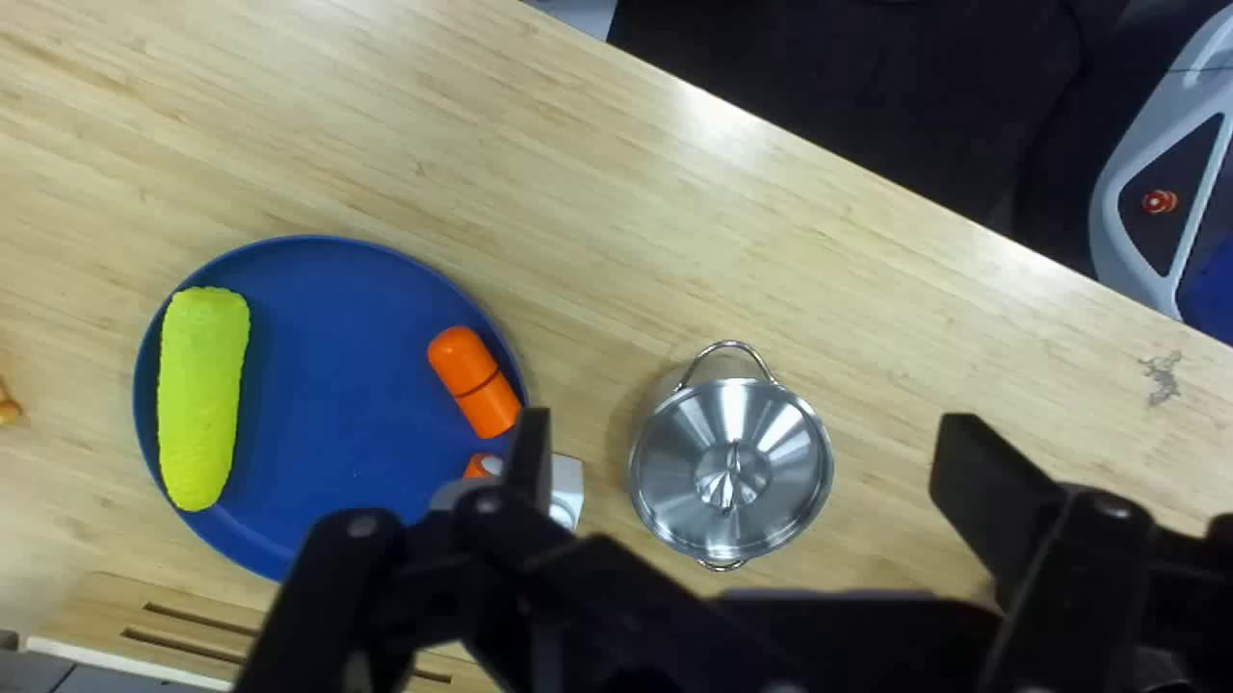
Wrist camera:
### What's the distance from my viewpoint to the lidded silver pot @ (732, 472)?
Its depth is about 0.415 m.

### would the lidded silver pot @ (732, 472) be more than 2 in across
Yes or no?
Yes

